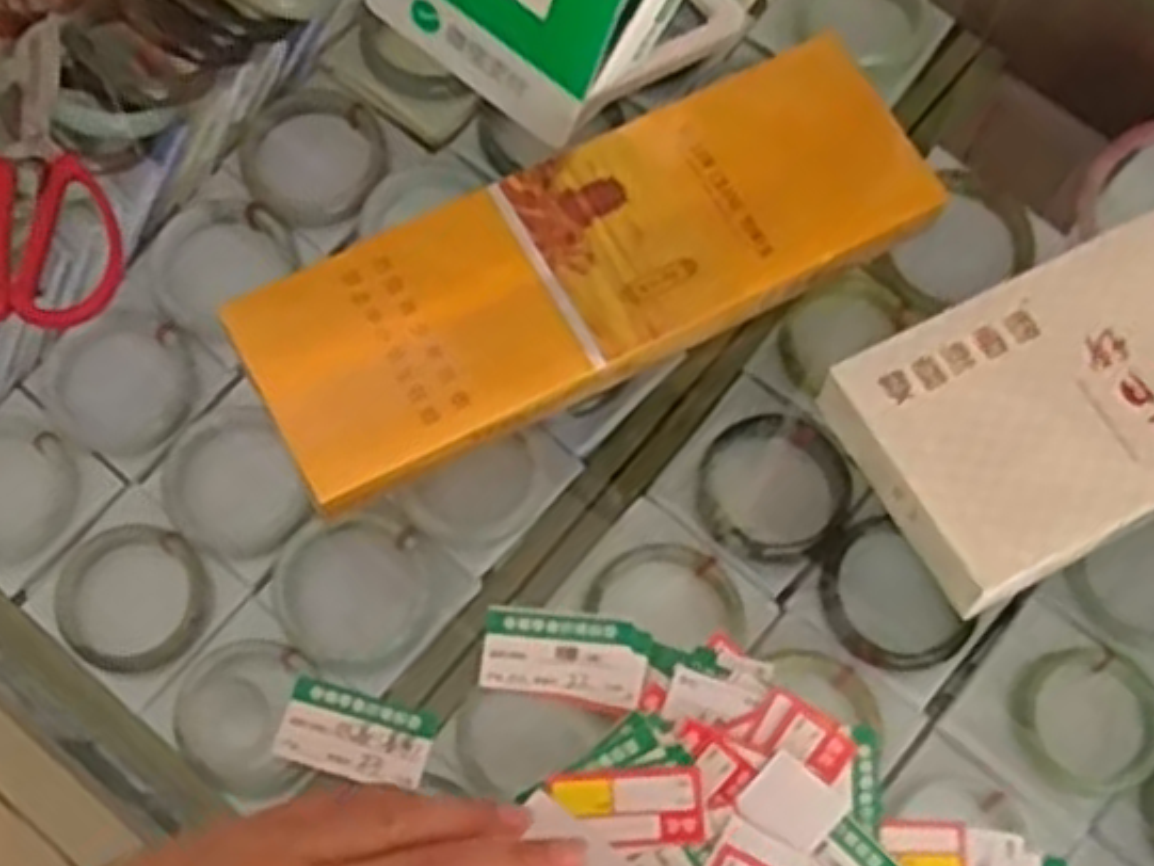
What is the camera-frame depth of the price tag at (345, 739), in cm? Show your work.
Edge pixels: (282, 714), (428, 761)
Physical span across the view: about 5.5 cm
Span in pixels = sqrt((428 - 282)^2 + (761 - 714)^2) = 153 px
Focal length: about 1340 px
Distance = focal length * physical span / span in pixels = 1340 * 5.5 / 153 = 48.2 cm
